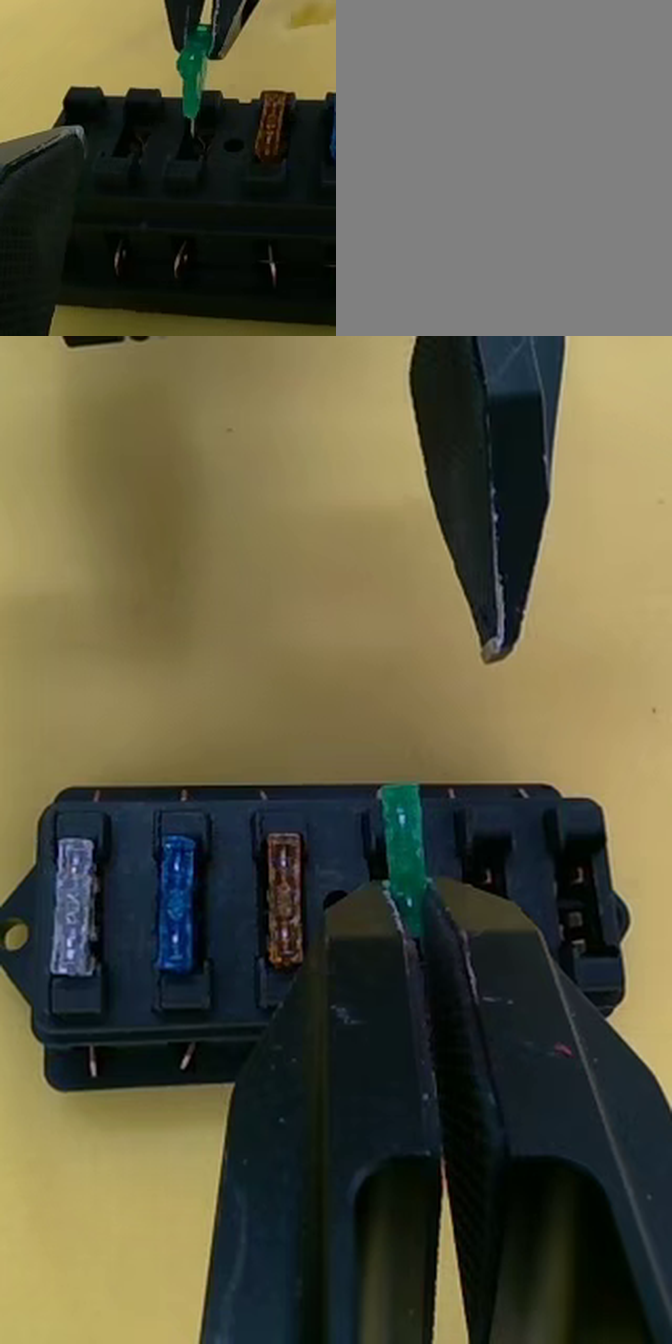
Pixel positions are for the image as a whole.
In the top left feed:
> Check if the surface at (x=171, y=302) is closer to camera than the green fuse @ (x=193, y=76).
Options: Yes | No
No
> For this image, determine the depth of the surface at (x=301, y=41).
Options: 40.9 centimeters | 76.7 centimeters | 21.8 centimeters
21.8 centimeters
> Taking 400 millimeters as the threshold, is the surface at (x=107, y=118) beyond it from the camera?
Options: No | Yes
No
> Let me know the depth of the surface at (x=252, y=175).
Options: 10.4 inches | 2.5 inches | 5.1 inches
5.1 inches
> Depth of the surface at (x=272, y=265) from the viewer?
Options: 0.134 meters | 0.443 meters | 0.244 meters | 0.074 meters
0.134 meters
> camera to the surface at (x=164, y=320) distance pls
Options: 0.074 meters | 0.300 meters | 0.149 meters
0.149 meters
